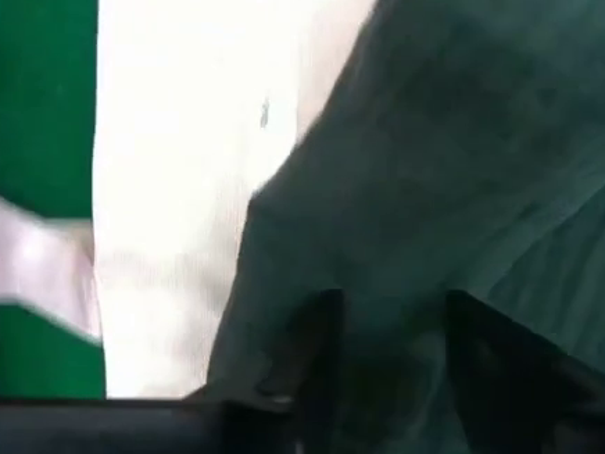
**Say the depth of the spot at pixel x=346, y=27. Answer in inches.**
4.7 inches

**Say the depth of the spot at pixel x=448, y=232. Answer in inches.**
4.5 inches

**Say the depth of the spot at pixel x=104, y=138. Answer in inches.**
5.2 inches

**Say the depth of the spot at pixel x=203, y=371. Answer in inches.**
5.3 inches

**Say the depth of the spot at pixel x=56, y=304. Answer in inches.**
5.6 inches

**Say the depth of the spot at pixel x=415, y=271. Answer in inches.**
4.6 inches

